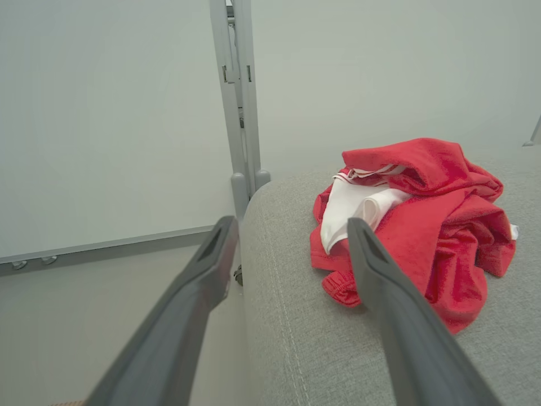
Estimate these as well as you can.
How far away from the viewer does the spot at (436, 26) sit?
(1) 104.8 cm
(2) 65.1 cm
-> (2)
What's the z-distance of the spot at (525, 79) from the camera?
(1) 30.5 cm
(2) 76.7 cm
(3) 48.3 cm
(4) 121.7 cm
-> (2)
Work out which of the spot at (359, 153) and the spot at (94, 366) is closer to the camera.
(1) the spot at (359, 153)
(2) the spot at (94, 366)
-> (1)
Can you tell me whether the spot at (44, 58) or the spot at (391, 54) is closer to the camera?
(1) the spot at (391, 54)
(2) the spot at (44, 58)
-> (2)
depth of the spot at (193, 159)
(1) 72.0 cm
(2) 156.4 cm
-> (1)
